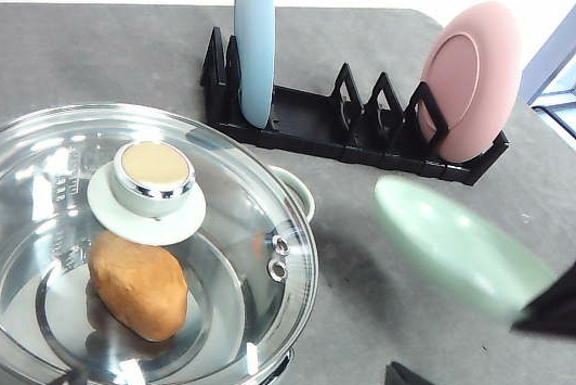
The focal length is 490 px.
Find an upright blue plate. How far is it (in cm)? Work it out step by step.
Position in the image: (253, 55)
Opposite edges: (239, 64), (274, 64)
Span in pixels = 274 - 239 = 35 px
True span ≈ 3.8 cm
Distance from the camera = focal length × true span / span in pixels = 490 × 3.8 / 35 = 53.2 cm
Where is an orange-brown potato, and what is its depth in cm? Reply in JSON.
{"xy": [140, 284], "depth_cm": 33.7}
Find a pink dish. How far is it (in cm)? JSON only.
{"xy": [473, 76], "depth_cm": 60.3}
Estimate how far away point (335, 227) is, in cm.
59.0
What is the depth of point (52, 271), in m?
0.391
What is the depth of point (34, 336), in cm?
35.3
